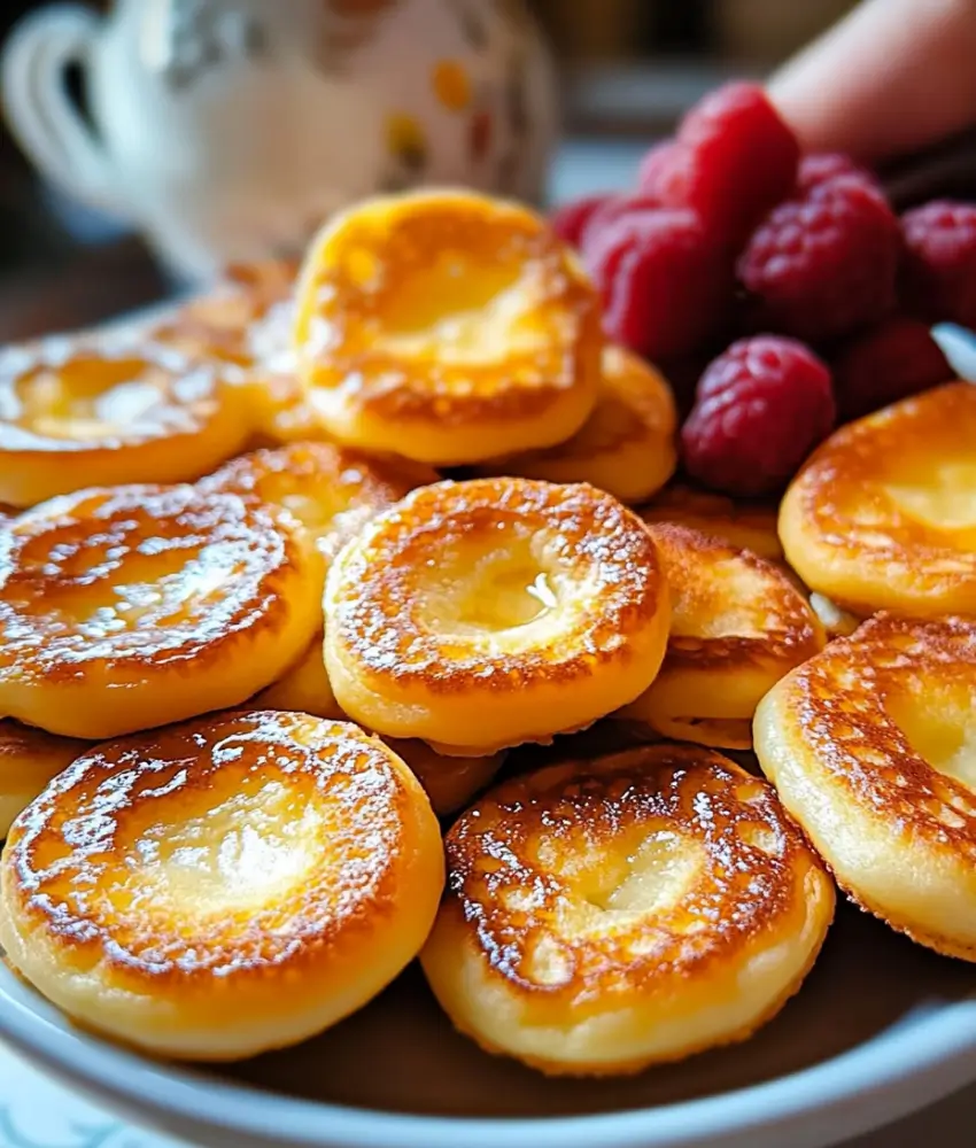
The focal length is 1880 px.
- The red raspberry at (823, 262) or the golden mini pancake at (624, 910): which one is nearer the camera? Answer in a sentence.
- The red raspberry at (823, 262) and the golden mini pancake at (624, 910) differ in depth, and the closer of them is the golden mini pancake.
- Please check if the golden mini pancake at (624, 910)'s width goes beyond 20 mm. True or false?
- true
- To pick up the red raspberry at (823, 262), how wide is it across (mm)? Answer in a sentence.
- For the red raspberry at (823, 262), the width is 22 mm.
